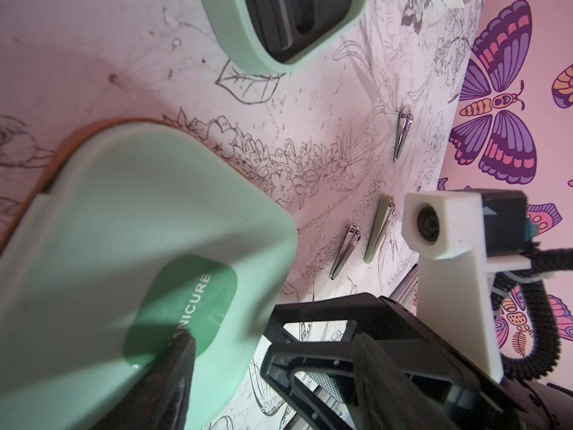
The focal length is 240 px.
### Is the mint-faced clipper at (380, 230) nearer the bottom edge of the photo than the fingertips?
No.

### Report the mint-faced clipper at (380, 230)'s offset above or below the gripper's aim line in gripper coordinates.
6.3 centimeters down.

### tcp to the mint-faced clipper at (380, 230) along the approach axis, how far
Around 18.7 centimeters.

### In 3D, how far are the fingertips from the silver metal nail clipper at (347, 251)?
Around 15.8 centimeters.

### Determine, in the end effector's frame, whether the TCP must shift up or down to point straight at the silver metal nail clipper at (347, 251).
Down.

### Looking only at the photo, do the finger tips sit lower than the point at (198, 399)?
No.

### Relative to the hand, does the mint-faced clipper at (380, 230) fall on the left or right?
Right.

